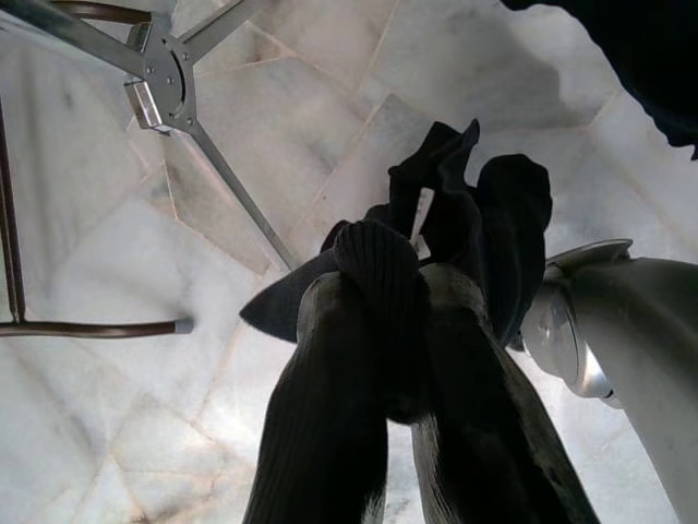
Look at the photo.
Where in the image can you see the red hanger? red hanger not visible
